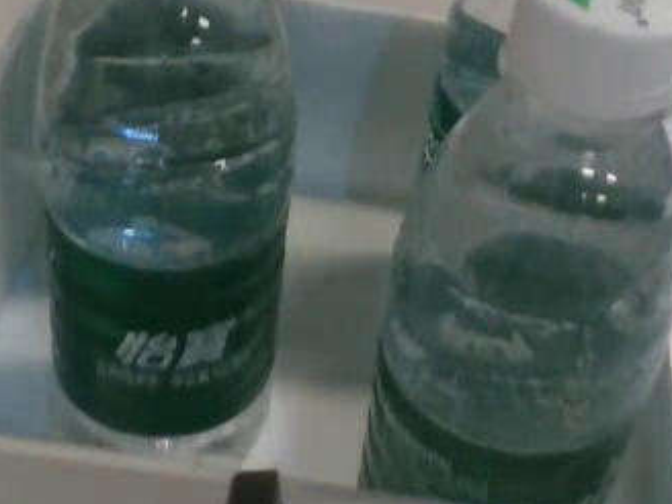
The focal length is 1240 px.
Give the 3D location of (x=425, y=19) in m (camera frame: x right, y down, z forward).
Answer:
(0.029, -0.075, 0.404)

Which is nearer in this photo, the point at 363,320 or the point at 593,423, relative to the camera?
the point at 593,423

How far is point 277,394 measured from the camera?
37.7 centimetres

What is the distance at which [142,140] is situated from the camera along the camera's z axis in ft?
0.856

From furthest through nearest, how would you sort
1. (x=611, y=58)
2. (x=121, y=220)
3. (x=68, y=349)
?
1. (x=68, y=349)
2. (x=121, y=220)
3. (x=611, y=58)

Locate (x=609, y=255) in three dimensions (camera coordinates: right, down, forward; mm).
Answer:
(51, 1, 231)

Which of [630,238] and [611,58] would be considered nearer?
[611,58]

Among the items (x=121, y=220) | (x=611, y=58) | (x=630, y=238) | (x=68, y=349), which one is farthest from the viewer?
(x=68, y=349)

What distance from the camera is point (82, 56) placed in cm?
25.6

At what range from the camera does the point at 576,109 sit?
0.216 meters

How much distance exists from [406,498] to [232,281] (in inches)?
2.59

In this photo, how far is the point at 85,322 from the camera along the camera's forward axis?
0.296 metres

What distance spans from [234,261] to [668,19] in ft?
0.383

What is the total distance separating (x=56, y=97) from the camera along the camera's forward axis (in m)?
0.264

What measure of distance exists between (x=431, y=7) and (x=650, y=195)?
13.55 inches

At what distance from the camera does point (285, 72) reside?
0.916 ft

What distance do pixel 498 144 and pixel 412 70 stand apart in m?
0.190

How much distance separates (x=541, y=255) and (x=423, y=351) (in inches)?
1.36

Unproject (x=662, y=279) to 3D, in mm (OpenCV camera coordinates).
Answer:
(63, 5, 239)

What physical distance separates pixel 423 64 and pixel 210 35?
16.9cm

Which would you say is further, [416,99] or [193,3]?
[416,99]

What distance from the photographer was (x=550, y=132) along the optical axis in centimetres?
22.4

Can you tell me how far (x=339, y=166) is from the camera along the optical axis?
0.443 metres
